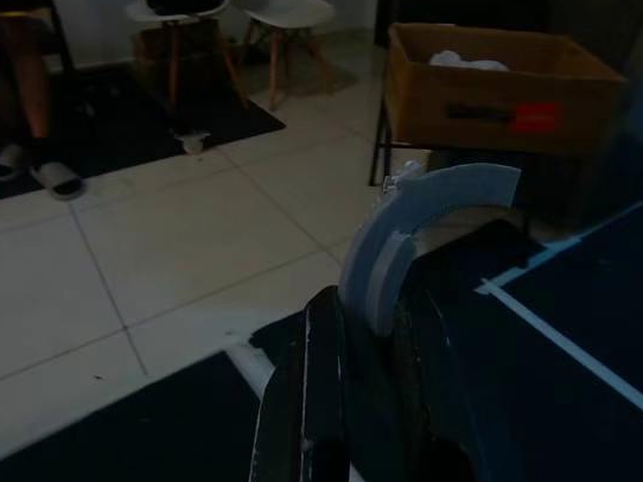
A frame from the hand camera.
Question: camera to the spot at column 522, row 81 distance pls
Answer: 36.7 in

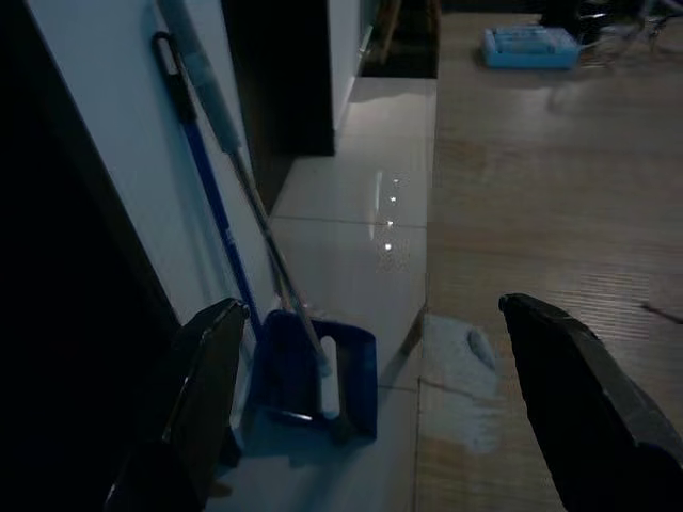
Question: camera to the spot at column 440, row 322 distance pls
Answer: 7.5 in

